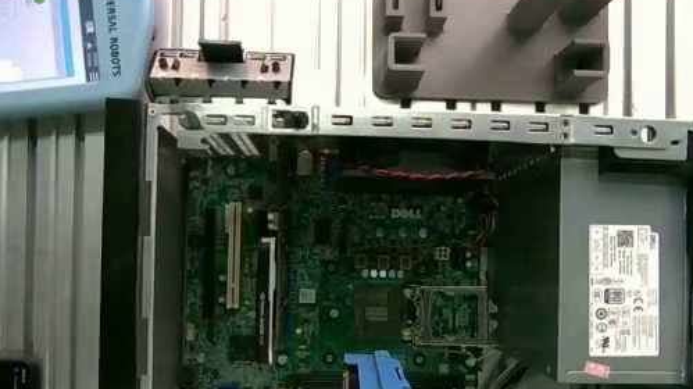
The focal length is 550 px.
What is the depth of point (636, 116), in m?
0.487
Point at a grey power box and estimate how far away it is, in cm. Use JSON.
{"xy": [593, 260], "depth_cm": 32.3}
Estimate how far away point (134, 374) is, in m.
0.295
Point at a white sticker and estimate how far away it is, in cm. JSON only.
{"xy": [624, 250], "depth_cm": 32.3}
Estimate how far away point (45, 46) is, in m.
0.431
